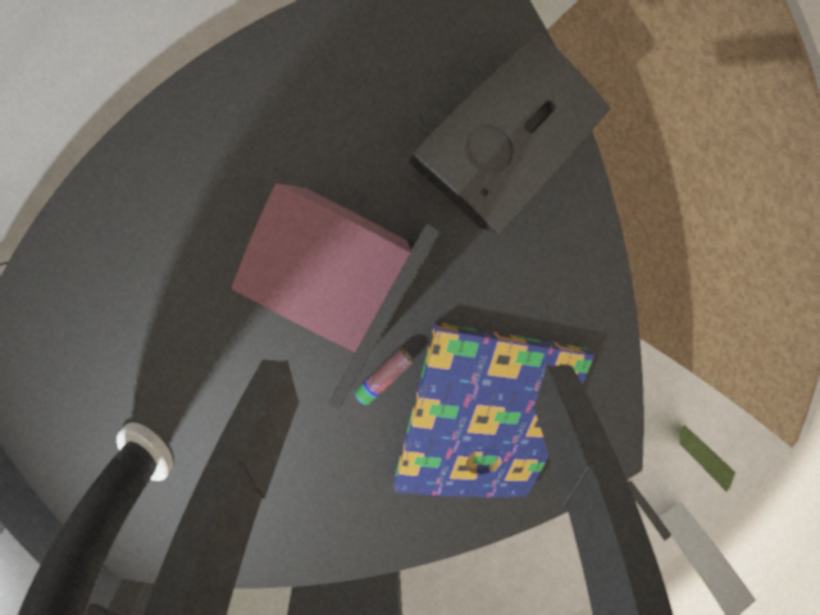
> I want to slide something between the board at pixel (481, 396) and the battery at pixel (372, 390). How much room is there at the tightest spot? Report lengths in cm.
1.3 centimetres
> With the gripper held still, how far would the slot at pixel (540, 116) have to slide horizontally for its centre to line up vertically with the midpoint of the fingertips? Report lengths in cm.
16.6 centimetres
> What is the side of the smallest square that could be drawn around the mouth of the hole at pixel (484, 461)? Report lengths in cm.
4.3 centimetres
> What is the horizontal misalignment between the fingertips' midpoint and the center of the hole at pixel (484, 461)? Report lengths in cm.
23.3 centimetres
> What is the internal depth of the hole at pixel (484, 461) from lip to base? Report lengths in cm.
1.0 centimetres
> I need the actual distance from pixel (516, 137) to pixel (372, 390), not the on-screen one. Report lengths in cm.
25.1 centimetres
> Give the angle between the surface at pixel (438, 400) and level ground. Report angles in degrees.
0 deg
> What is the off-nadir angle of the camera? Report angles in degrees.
18 deg
